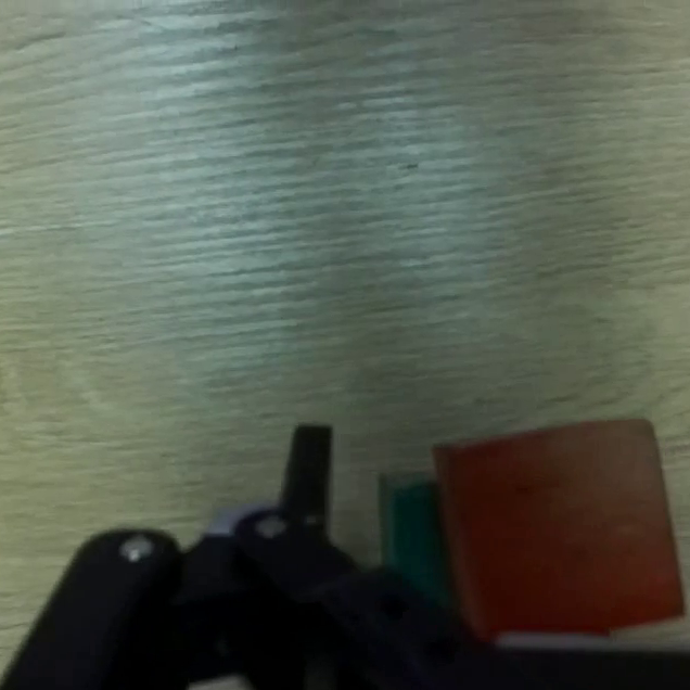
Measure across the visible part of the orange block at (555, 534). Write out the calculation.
Real size ~ 5.2 cm
Edges: (449, 552), (670, 515)
Size in pixels = sqrt((670 - 449)**2 + (552 - 515)**2) = 224 px
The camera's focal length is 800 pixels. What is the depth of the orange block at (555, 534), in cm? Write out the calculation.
Distance from the camera = focal length * real size / size in pixels = 800 * 5.2 / 224 = 18.6 cm
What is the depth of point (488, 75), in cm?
25.8
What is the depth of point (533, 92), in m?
0.259
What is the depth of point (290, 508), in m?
0.126
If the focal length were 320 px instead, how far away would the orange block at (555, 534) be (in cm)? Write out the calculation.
Distance from the camera = focal length * real size / size in pixels = 320 * 5.2 / 224 = 7.4 cm
